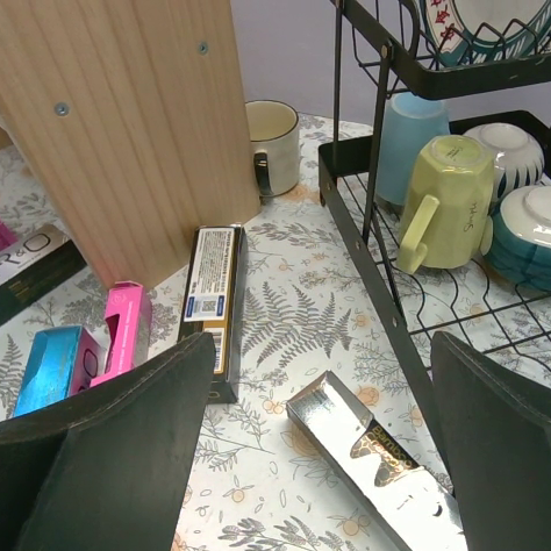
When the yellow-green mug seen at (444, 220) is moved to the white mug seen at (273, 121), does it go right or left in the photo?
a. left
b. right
a
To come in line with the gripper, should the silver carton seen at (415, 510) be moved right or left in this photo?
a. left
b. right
a
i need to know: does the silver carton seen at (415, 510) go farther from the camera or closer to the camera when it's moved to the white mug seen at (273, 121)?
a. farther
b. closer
a
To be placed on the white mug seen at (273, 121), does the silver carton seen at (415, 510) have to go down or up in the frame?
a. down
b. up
b
